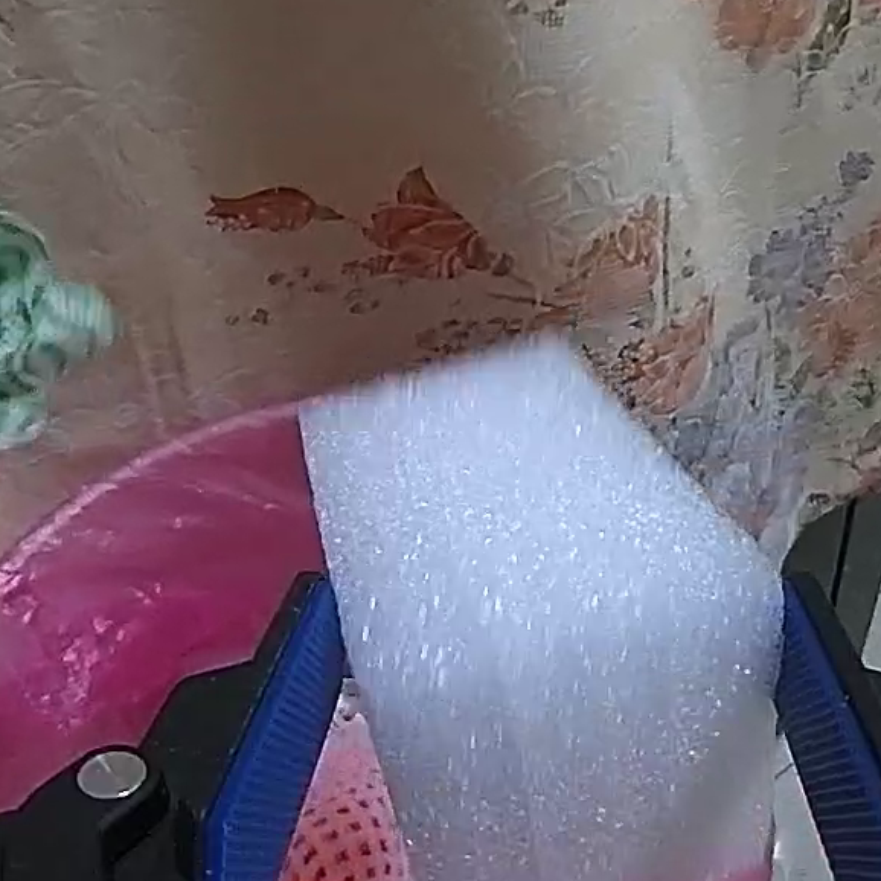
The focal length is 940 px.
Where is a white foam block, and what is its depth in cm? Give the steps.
Location: (564, 634)
Edge pixels: (363, 694), (774, 571)
Apparent size = sqrt((774 - 363)^2 + (694 - 571)^2) = 429 px
True size: about 5.1 cm
Distance from the camera = focal length * true size / apparent size = 940 * 5.1 / 429 = 11.2 cm
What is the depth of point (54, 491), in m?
0.292
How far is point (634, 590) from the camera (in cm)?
10.6
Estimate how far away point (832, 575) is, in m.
0.722
